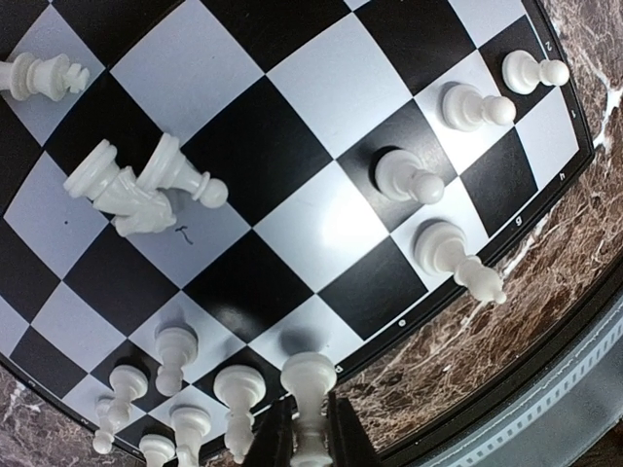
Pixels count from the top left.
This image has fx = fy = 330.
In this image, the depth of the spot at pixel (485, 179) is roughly 106 mm.
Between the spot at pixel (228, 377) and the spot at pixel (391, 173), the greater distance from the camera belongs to the spot at pixel (228, 377).
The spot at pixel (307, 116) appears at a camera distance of 89 mm.
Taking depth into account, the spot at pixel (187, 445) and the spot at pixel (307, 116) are 125 mm apart.
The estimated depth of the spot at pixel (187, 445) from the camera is 107 mm.
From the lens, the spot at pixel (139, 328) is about 105 mm away.
